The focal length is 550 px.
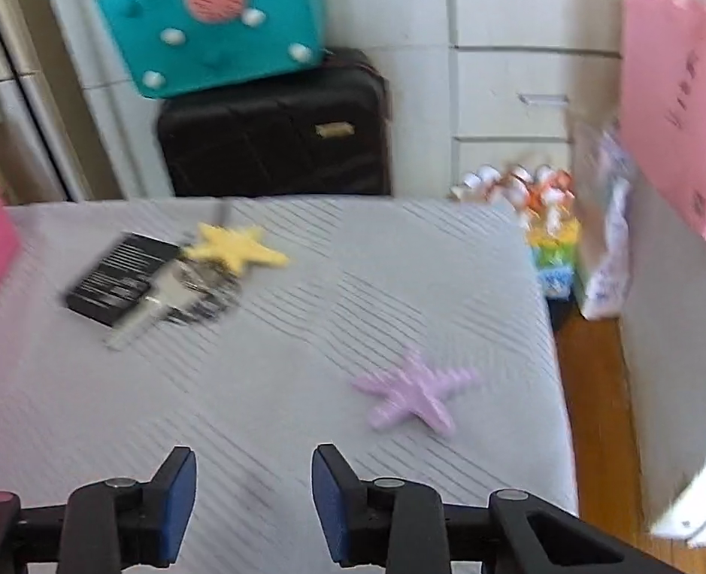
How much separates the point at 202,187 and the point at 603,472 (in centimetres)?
84.9

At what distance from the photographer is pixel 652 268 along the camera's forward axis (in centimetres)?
89.9

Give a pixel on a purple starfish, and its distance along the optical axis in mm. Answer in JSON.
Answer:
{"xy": [413, 390], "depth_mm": 235}

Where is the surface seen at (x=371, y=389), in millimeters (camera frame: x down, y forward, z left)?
(43, 236, -8)

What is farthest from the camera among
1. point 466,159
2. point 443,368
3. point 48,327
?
point 466,159

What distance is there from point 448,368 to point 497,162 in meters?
0.928

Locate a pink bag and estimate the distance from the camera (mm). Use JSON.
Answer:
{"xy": [692, 115], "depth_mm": 584}

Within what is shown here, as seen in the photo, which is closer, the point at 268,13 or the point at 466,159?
the point at 268,13

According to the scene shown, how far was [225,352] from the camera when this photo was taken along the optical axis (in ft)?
0.842

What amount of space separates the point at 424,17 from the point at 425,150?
27.1 centimetres

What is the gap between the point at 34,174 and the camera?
121.5 cm

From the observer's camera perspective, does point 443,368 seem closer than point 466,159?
Yes

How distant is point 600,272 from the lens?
1.031m

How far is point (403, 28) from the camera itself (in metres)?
0.908

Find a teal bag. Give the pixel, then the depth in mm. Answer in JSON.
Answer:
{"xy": [214, 17], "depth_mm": 706}

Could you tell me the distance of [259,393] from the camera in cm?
23.8

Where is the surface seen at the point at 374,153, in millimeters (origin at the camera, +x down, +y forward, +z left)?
(-204, 842, -36)

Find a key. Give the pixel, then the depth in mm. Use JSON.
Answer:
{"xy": [146, 318], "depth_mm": 275}

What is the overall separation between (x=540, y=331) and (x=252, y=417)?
0.141 m

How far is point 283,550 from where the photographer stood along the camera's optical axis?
0.184 meters

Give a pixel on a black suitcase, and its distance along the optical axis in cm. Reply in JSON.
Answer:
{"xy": [274, 138], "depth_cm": 81.0}

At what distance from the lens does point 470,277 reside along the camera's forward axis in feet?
0.941

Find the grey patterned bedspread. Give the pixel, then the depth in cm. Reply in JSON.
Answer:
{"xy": [124, 408], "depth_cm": 23.4}
